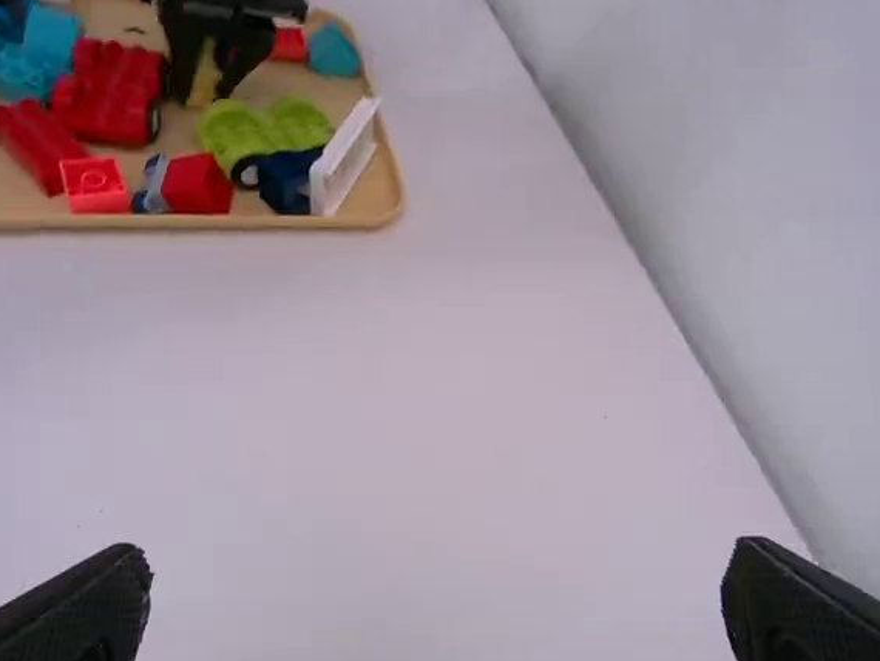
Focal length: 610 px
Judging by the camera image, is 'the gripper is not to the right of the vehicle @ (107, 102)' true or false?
false
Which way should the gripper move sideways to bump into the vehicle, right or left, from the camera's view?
left
